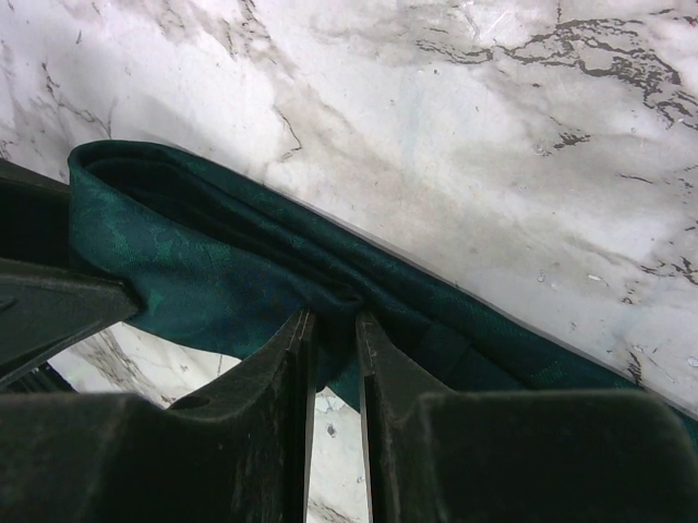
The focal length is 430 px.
Q1. How far from the camera would you say point column 617, row 23 is?
1) 95 millimetres
2) 34 millimetres
3) 57 millimetres
A1. 1)

Q2. Estimate, in the real 3D scene, the distance from point column 507, row 142 to point column 193, row 426.
1) 102 millimetres
2) 31 millimetres
3) 57 millimetres
A2. 1)

Q3. distance camera point column 317, row 257
1) 55 millimetres
2) 146 millimetres
3) 90 millimetres
A3. 2)

Q4. Please tell me the depth of point column 365, row 75 as seen from the camera.
1) 218 millimetres
2) 128 millimetres
A4. 2)

Q5. Distance of point column 215, row 90 from the lens?
1) 159 millimetres
2) 1460 millimetres
3) 333 millimetres
4) 697 millimetres
A5. 1)

